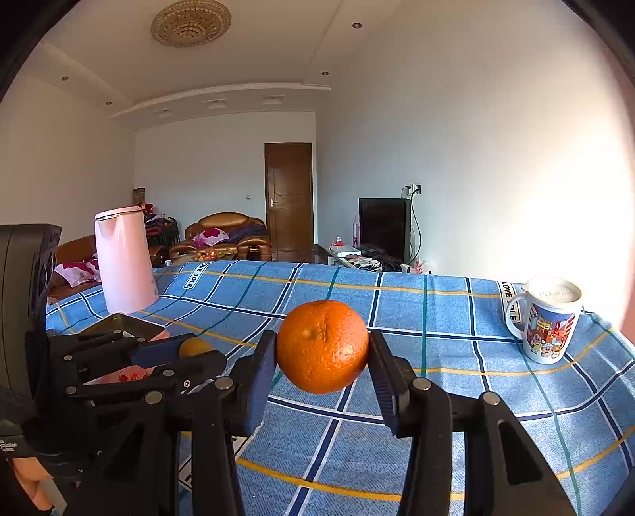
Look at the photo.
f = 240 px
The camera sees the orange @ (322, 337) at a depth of 10.1 centimeters.
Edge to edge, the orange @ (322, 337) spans 4.2 centimeters.
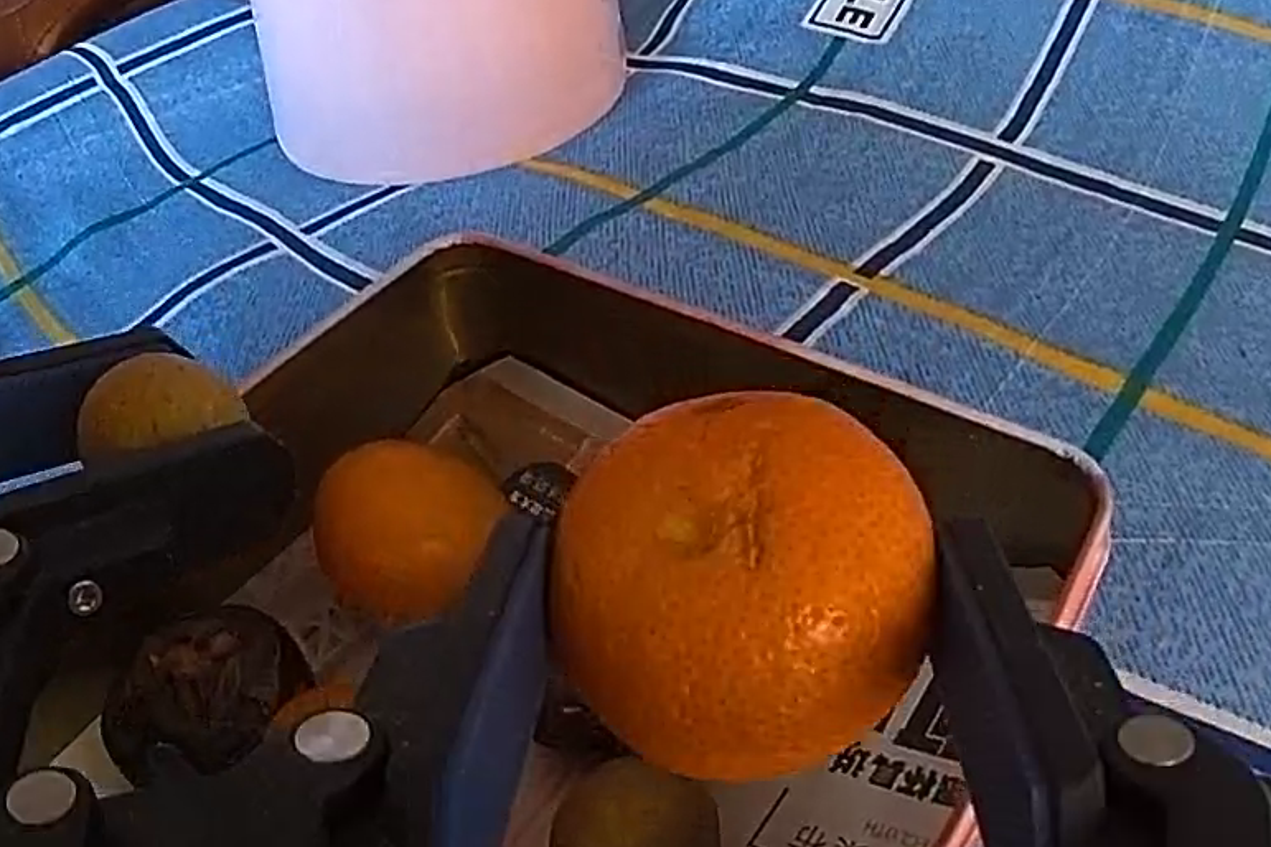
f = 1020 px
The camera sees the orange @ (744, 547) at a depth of 10.2 centimeters.
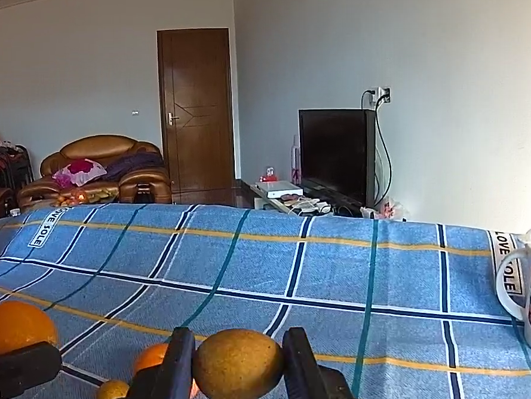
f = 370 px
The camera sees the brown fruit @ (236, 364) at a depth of 10.4 centimeters.
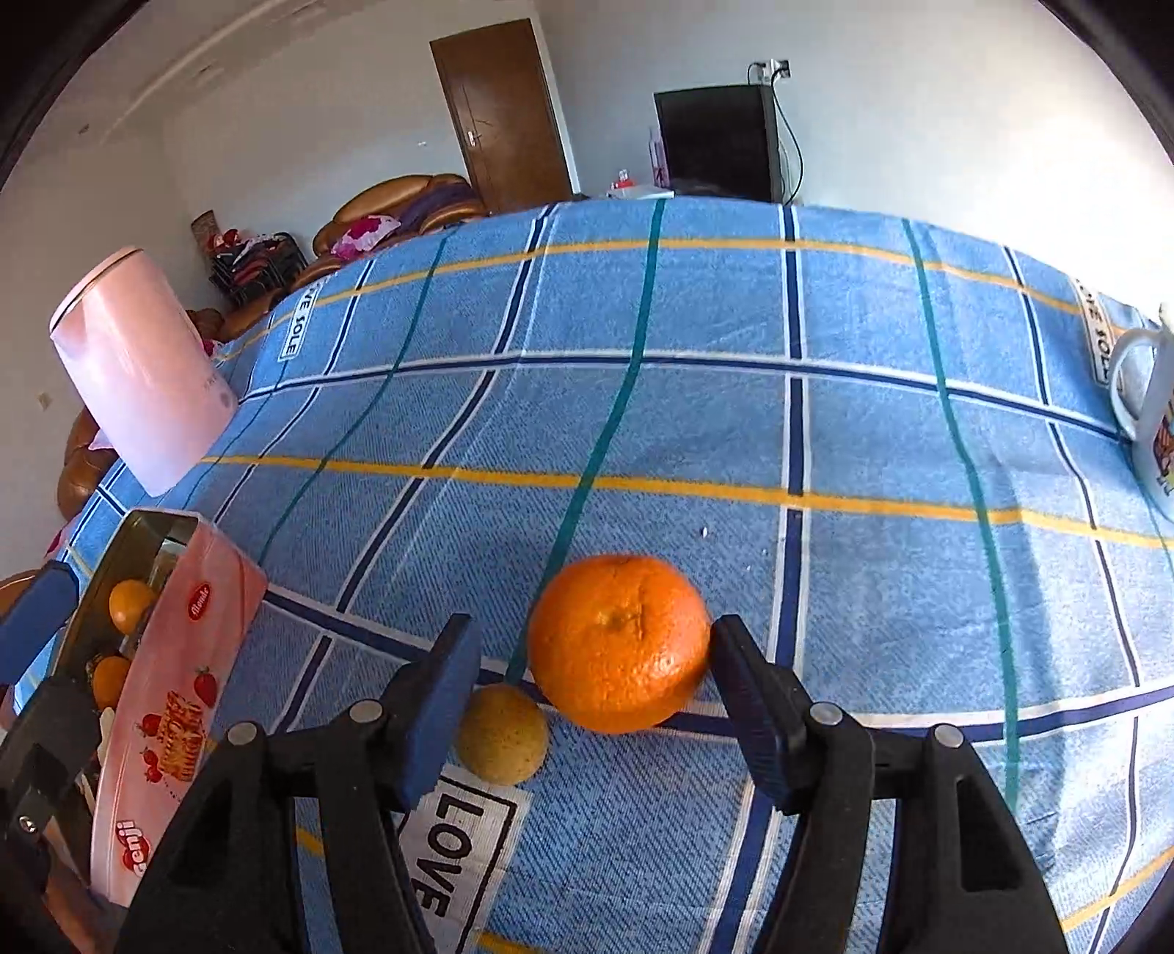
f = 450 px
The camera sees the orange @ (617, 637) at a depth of 9.6 centimeters.
